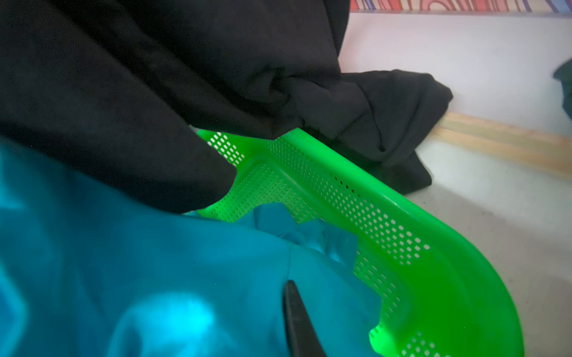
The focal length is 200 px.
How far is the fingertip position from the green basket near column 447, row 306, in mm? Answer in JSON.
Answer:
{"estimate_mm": 174}
